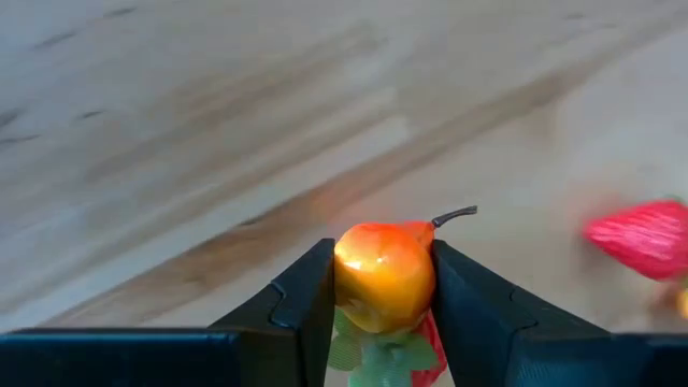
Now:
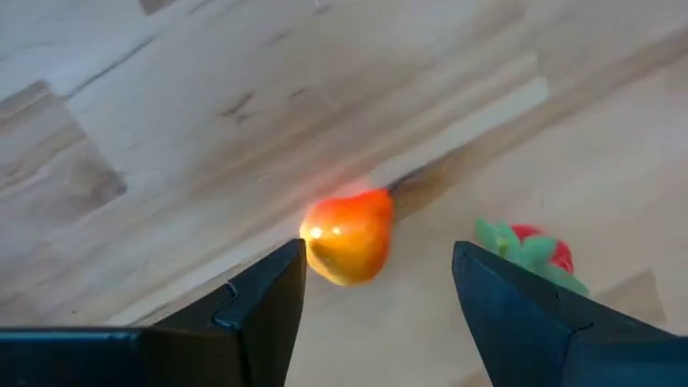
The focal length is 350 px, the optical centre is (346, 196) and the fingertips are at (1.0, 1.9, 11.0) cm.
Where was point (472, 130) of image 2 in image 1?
[322, 172]
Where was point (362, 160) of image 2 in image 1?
[180, 205]
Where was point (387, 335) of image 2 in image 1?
out of view
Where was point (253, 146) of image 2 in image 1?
[27, 181]
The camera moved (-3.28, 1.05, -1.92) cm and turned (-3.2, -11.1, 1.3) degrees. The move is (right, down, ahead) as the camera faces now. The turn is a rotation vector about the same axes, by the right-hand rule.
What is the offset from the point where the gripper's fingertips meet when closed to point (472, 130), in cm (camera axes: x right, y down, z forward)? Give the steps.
In image 1: (322, 172)
Lens distortion: small
Without the rotation = (322, 172) rotated by (3.2, 11.1, -1.3) degrees = (389, 152)
Parallax in x = 389 − 472 = -83 px
Pixels from centre = 389 − 346 = 43 px
Depth = (focal length × move right − pixels from centre × move ahead) / parallax = (350 × (-3.28) − 43 × (-1.92)) / (-83) = (-1148 − (-82.56)) / (-83) = -1065.44 / (-83) = 12.8 cm
Right of the camera = (x − centre x) × depth / focal length = (472 − 346) × 12.8 / 350 = 4.6 cm
Down from the camera = (y − centre y) × depth / focal length = (130 − 196) × 12.8 / 350 = -2.4 cm
Offset = (right, down, depth) − fingertips = (4.6, -2.4, 12.8) − (1.0, 1.9, 11.0) = (3.6, -4.3, 1.8) cm
Would the fingertips close on that exact spot? no
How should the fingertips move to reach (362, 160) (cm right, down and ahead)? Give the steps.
In image 1: (180, 205)
Lens distortion: small
Without the rotation = (180, 205) rotated by (3.2, 11.1, -1.3) degrees = (257, 188)
Parallax in x = 257 − 362 = -105 px
Pixels from centre = 257 − 346 = -89 px
Depth = (focal length × move right − pixels from centre × move ahead) / parallax = (350 × (-3.28) − (-89) × (-1.92)) / (-105) = (-1148 − 170.88) / (-105) = -1318.88 / (-105) = 12.6 cm
Right of the camera = (x − centre x) × depth / focal length = (362 − 346) × 12.6 / 350 = 0.6 cm
Down from the camera = (y − centre y) × depth / focal length = (160 − 196) × 12.6 / 350 = -1.3 cm
Offset = (right, down, depth) − fingertips = (0.6, -1.3, 12.6) − (1.0, 1.9, 11.0) = (-0.4, -3.2, 1.6) cm
Would the fingertips close on that exact spot? no
